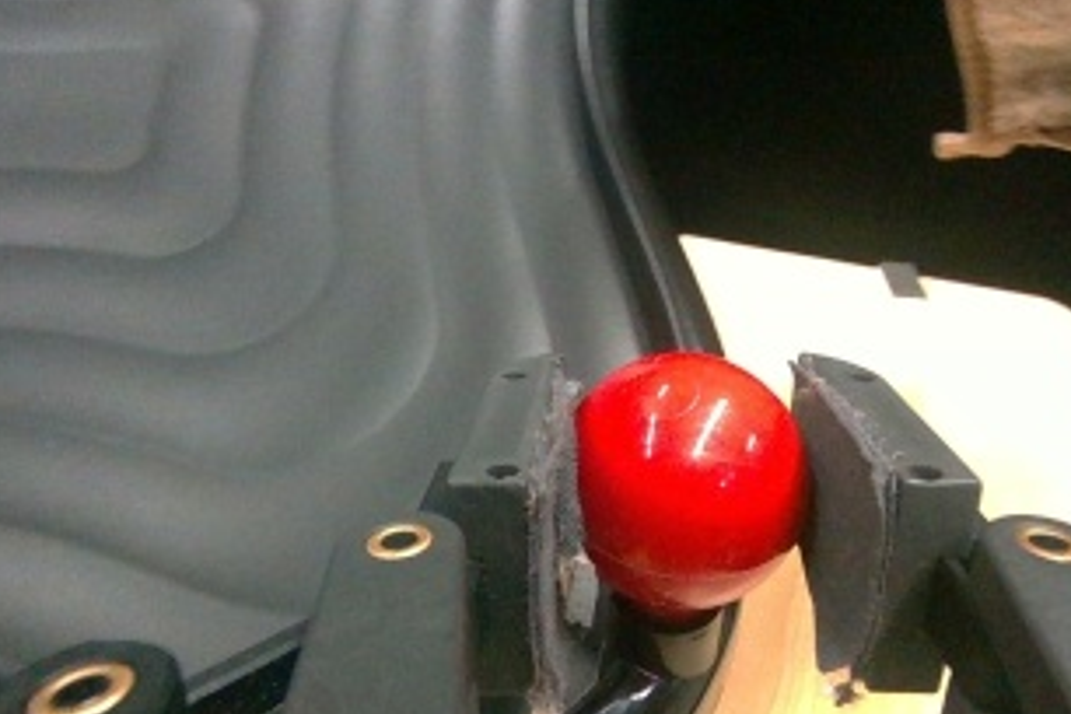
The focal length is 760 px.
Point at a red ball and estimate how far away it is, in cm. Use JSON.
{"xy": [684, 477], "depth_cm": 9.2}
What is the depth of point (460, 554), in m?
0.071
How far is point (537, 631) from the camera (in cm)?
8.0
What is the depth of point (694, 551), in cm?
9.2
